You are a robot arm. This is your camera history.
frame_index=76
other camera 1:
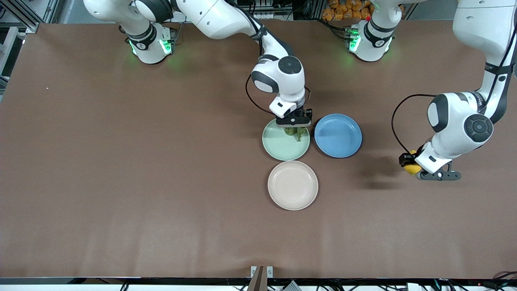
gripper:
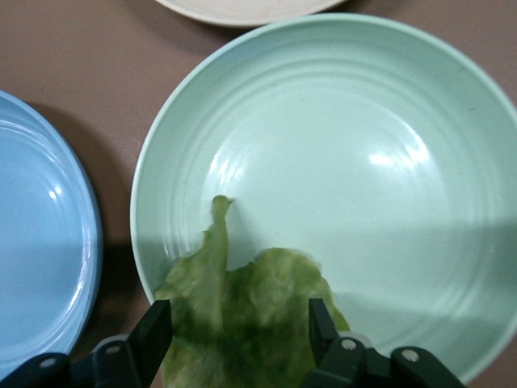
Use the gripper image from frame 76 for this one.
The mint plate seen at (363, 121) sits 170mm from the camera.
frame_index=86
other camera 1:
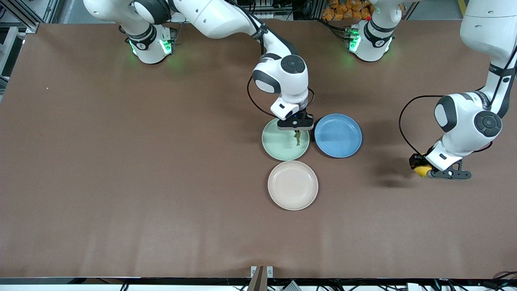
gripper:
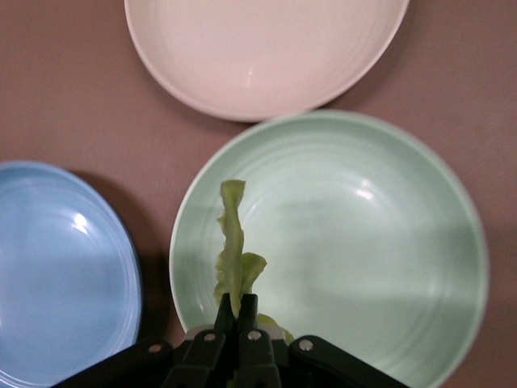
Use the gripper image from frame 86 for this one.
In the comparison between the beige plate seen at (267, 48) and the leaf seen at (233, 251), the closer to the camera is the leaf.
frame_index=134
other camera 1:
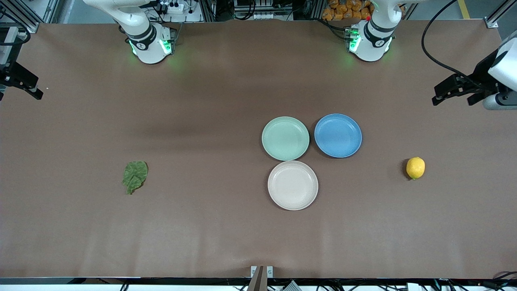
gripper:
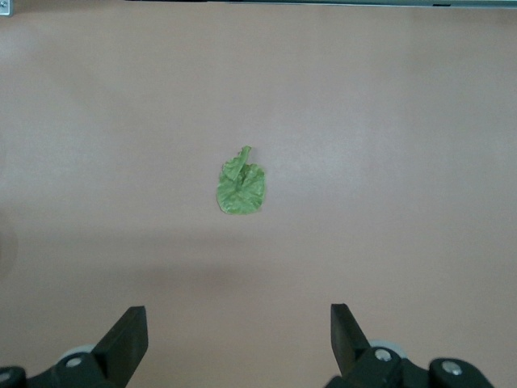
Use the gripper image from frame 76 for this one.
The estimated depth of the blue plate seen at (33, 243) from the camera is 212mm.
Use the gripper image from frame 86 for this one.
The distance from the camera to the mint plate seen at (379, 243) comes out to 217mm.
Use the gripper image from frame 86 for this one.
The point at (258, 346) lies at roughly 108mm from the camera.
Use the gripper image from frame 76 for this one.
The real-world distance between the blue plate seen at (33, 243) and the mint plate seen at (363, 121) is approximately 228mm.
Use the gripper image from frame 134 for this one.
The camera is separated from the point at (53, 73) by 645mm.
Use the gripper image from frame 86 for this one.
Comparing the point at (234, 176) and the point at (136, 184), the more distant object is the point at (136, 184).
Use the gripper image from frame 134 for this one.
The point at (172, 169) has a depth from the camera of 649mm.
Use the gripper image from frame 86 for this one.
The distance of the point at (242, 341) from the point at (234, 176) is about 133mm.
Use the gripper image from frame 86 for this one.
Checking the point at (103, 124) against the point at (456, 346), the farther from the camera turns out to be the point at (103, 124).
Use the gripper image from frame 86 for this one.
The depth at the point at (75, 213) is 265mm.
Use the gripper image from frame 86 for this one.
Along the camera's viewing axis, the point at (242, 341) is 111mm out.
